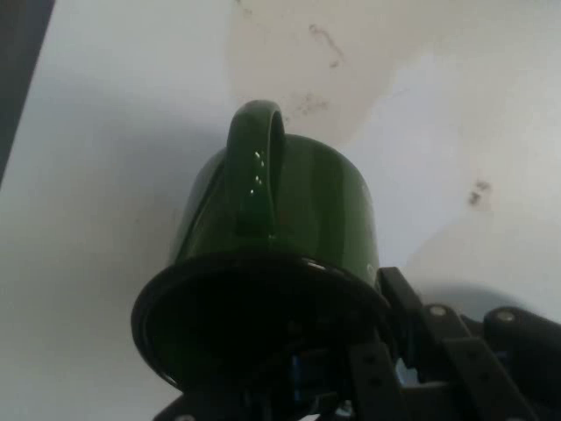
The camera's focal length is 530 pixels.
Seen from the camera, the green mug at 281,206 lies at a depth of 14.8 cm.
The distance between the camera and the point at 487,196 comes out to 31.5 cm.
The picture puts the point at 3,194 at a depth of 34.8 cm.
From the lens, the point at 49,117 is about 33.7 cm away.
